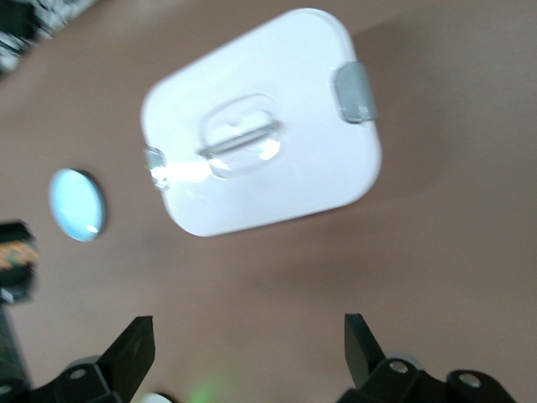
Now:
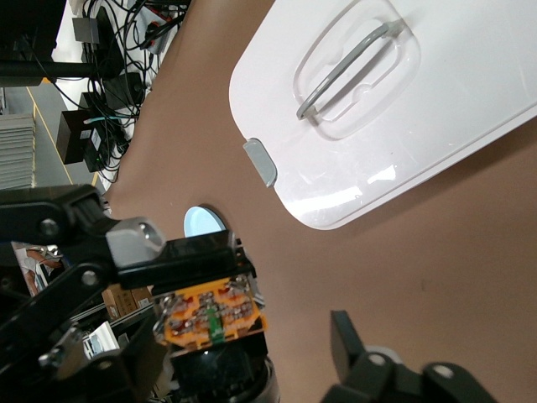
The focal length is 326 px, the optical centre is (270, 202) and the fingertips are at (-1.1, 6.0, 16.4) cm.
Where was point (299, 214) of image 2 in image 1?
[179, 219]
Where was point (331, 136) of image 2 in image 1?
[218, 173]
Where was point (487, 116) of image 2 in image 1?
[312, 197]
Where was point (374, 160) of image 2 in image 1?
[243, 200]
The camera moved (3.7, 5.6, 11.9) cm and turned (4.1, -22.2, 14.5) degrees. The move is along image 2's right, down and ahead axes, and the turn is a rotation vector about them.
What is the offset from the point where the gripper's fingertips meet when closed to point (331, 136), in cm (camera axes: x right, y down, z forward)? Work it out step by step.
Same point in image 1: (218, 173)
Lens distortion: small
Corrected for the turn = (218, 173) rotated by (-4.1, 22.2, -14.5) degrees = (342, 194)
Shift in y = 194 - 136 = 58 px
Pixels from centre = 194 - 202 = -8 px
Depth = (focal length · move down - pixels from centre · move ahead) / shift = (326 · 5.6 - (-8) · 11.9) / 58 = (1825.6 - (-95.2)) / 58 = 1920.8 / 58 = 33.1 cm
Right of the camera = (x - centre x) · depth / focal length = (331 - 270) · 33.1 / 326 = 6.2 cm
Down from the camera = (y - centre y) · depth / focal length = (136 - 202) · 33.1 / 326 = -6.7 cm
Offset = (right, down, depth) - fingertips = (6.2, -6.7, 33.1) - (-1.1, 6.0, 16.4) = (7.3, -12.7, 16.7) cm
Between the fingers? no
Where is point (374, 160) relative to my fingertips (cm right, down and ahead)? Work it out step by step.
Same point in image 1: (243, 200)
Lens distortion: small
Corrected for the turn = (243, 200) rotated by (-4.1, 22.2, -14.5) degrees = (375, 214)
Shift in y = 214 - 160 = 54 px
Pixels from centre = 214 - 202 = 12 px
Depth = (focal length · move down - pixels from centre · move ahead) / shift = (326 · 5.6 - 12 · 11.9) / 54 = (1825.6 - 142.8) / 54 = 1682.8 / 54 = 31.2 cm
Right of the camera = (x - centre x) · depth / focal length = (374 - 270) · 31.2 / 326 = 10.0 cm
Down from the camera = (y - centre y) · depth / focal length = (160 - 202) · 31.2 / 326 = -4.0 cm
Offset = (right, down, depth) - fingertips = (10.0, -4.0, 31.2) - (-1.1, 6.0, 16.4) = (11.1, -10.0, 14.8) cm
Between the fingers? no
